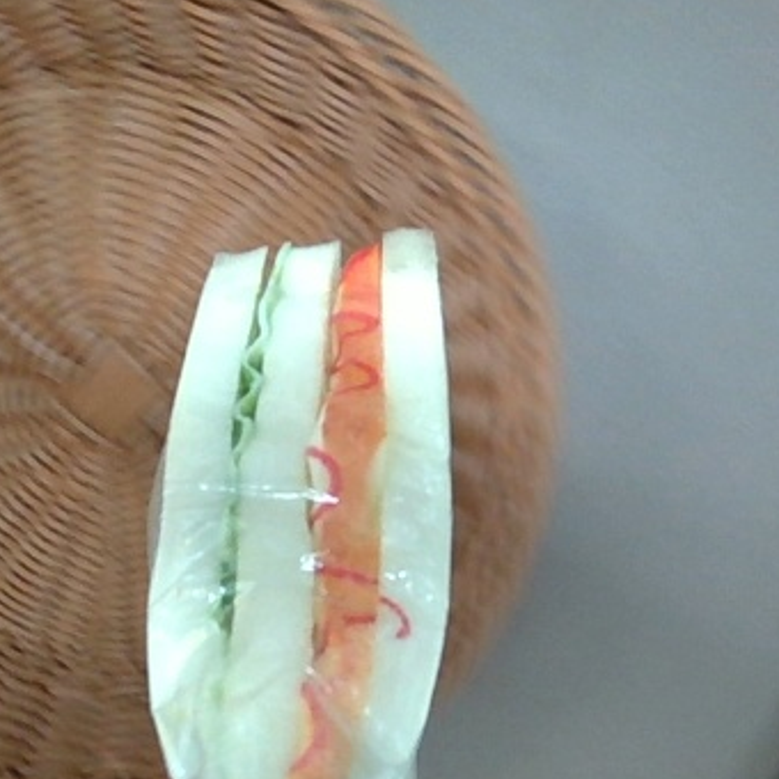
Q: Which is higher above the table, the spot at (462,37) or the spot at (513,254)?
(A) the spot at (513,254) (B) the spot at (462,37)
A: A
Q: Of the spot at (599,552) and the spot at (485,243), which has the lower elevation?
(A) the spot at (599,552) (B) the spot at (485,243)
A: A
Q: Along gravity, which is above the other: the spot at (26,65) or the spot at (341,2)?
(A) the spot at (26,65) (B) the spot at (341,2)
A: B
